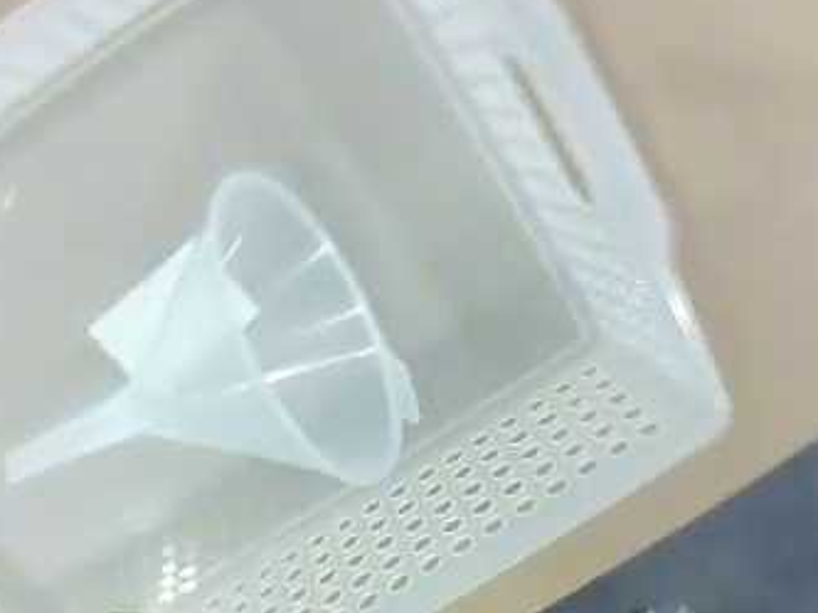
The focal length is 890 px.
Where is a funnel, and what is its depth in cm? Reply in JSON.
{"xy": [245, 343], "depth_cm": 31.4}
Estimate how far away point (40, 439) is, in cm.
31.2
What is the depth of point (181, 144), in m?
0.286
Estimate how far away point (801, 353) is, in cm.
35.9
